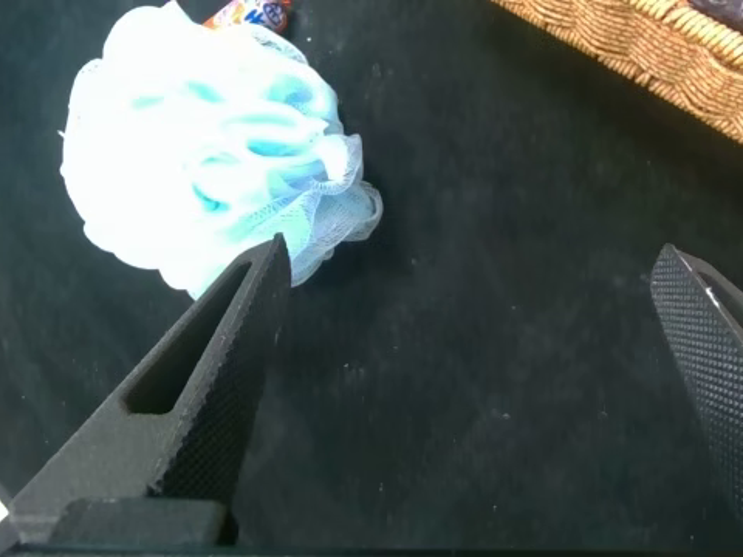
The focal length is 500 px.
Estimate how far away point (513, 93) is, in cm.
27.3
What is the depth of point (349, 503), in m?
0.282
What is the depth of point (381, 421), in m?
0.281
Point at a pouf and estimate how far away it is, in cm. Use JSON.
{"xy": [205, 140], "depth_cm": 20.4}
